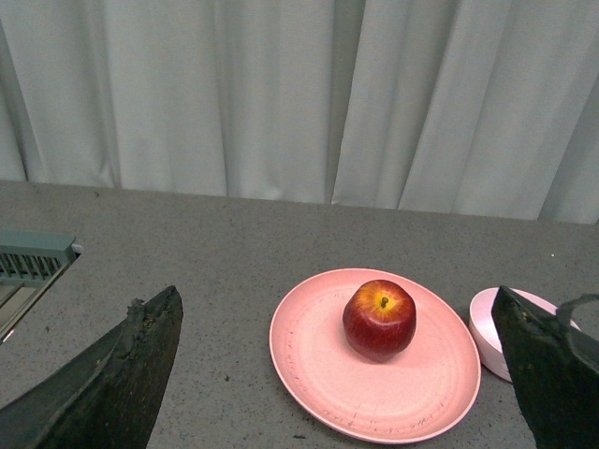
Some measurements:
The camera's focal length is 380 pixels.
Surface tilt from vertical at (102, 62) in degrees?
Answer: 2 degrees
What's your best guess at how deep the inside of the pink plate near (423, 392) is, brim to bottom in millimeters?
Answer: 23 mm
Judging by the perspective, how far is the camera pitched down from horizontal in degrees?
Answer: 33 degrees
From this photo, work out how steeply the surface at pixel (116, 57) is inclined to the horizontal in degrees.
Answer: 88 degrees
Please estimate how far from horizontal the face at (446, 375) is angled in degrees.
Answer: 12 degrees
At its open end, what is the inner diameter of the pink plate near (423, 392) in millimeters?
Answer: 219 mm
